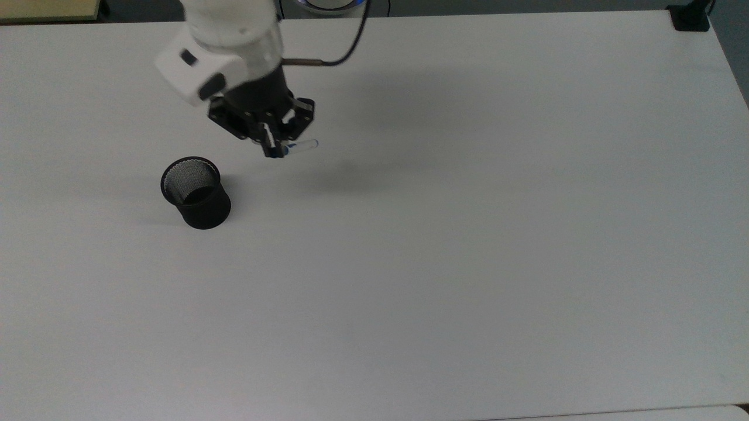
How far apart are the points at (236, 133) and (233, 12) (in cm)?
22.1
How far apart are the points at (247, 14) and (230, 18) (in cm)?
1.6
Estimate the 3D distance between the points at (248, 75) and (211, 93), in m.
0.04
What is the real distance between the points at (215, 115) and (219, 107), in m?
0.01
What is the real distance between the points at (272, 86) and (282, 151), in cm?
14.8
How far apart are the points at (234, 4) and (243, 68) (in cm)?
7.2
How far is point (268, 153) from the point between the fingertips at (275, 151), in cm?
1.2
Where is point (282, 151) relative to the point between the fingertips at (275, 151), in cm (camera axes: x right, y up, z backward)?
1.3, -0.2, 1.2
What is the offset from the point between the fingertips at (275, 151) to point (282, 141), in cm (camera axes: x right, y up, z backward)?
1.6, 0.9, 3.2
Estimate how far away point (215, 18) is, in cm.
47.0
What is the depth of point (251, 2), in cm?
47.0
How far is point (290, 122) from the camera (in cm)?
67.4
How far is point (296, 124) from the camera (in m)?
0.65
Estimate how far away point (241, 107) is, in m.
0.58
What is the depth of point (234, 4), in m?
0.46
